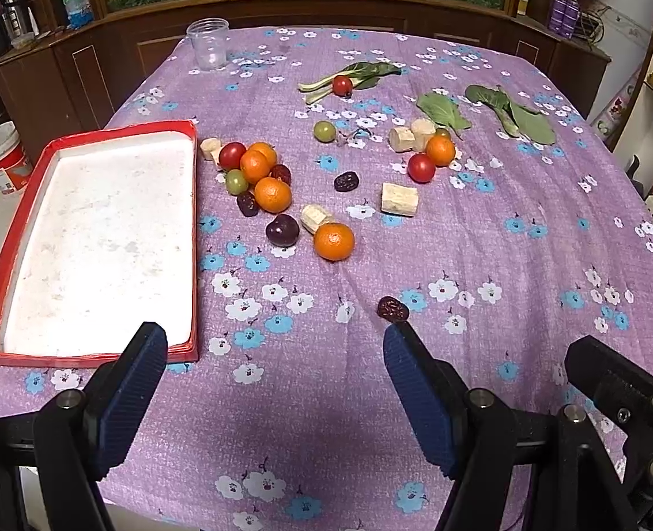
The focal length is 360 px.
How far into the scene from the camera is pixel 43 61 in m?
0.932

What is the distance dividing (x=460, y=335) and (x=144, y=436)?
10.03 inches

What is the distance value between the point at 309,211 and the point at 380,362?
14.8cm

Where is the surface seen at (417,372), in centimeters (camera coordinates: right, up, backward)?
(2.6, -3.0, -9.4)

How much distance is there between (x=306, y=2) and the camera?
3.641 feet

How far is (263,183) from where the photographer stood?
32.7cm

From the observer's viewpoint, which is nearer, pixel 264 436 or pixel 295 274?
pixel 264 436

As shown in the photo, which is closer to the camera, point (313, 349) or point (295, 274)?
point (313, 349)

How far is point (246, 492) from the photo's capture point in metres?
0.198

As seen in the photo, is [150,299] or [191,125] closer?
[150,299]

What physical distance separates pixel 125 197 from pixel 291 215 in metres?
0.185

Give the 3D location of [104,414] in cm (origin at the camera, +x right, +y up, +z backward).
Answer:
(-4.9, -3.6, -6.5)

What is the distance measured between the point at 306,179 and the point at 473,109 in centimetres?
33.6

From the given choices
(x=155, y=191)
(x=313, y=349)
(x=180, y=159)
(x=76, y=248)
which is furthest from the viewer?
(x=180, y=159)

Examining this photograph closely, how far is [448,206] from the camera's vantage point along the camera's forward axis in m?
0.368

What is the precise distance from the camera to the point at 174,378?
0.794 ft

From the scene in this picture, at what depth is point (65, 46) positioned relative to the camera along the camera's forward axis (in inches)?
37.34

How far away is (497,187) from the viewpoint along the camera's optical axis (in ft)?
1.284

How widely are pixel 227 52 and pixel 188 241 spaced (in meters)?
0.499

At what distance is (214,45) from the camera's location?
51.8 cm

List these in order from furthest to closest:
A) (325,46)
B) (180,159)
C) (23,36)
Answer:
(23,36)
(325,46)
(180,159)

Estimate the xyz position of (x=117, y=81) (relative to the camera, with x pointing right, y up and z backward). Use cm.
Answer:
(-93.5, 83.6, -125.2)

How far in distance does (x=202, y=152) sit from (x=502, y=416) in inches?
16.46
